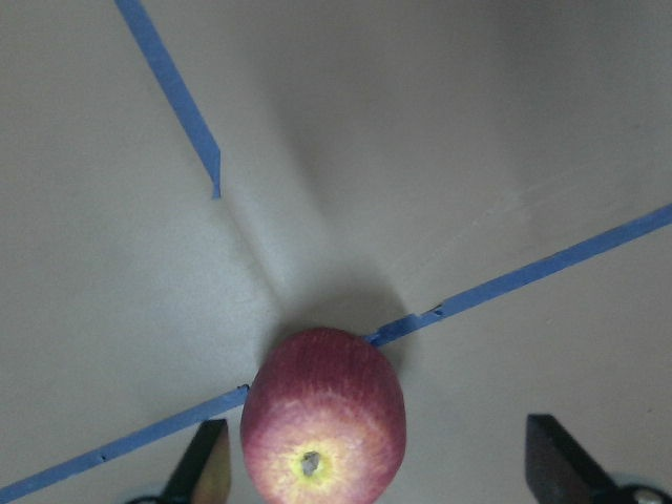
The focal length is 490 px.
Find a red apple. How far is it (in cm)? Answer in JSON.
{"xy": [322, 424], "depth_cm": 17.7}
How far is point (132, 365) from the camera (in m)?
0.233
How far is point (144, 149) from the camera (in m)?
0.199
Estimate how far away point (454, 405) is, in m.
0.243
